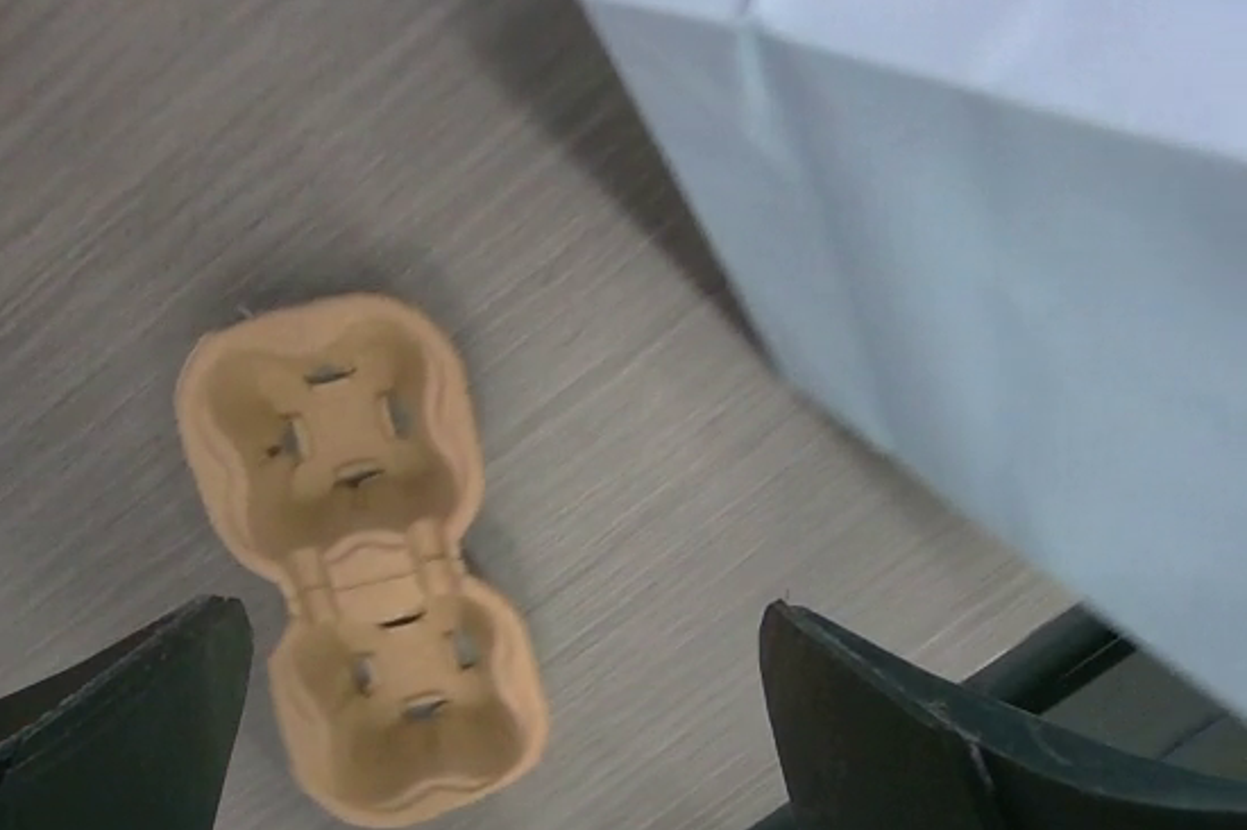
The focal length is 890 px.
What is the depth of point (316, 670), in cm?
36.4
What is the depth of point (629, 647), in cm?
41.0
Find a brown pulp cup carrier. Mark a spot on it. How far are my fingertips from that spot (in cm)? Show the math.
Where the fingertips would meet: pixel (503, 617), depth: about 14.9 cm
Brown pulp cup carrier: pixel (327, 425), depth: about 37.0 cm
Forward = object depth - fingertip depth = 37.0 - 14.9 = 22.1 cm
Right of the fingertips: about -7.8 cm
Down from the fingertips: about -5.3 cm
Distance = sqrt(forward^2 + right^2 + down^2) = sqrt(22.1^2 + (-7.8)^2 + (-5.3)^2) = 24.0 cm
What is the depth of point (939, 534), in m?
0.409
